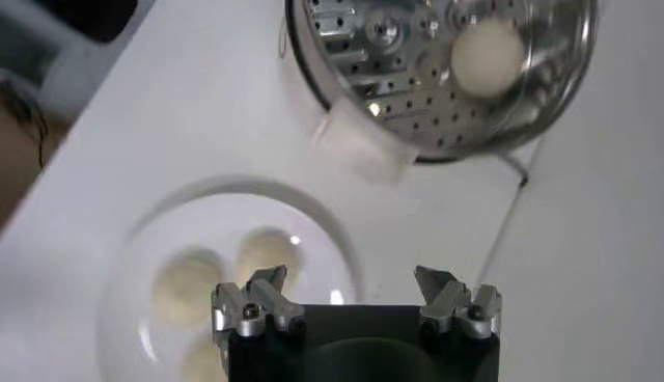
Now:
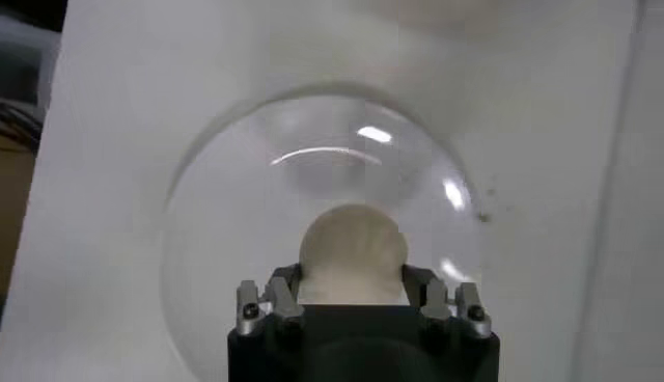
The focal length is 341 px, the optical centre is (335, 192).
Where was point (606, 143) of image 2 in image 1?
[491, 264]
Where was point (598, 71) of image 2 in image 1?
[493, 208]
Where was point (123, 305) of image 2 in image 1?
[81, 326]
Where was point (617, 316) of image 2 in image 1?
out of view
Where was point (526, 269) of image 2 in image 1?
hidden
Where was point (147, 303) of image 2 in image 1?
[101, 328]
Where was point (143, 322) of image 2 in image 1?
[93, 343]
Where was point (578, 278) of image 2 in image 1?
hidden
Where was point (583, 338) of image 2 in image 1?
out of view
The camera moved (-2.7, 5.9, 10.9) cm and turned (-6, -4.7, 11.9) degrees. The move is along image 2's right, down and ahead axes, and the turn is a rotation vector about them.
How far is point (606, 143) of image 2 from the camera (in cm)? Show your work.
Match in image 1: (491, 264)
Lens distortion: small
Without the rotation = (491, 264) rotated by (6, 4.7, -11.9) degrees = (532, 192)
Disparity in x = 532 − 606 = -74 px
Pixels from centre = 532 − 335 = 197 px
Depth = (focal length × move right − pixels from centre × move ahead) / disparity = (341 × (-2.7) − 197 × 10.9) / (-74) = (-920.7 − 2147.3) / (-74) = -3068 / (-74) = 41.5 cm
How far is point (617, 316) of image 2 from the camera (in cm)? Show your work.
Match in image 1: out of view, so can't triangulate
Depth ≈ 36.3 cm
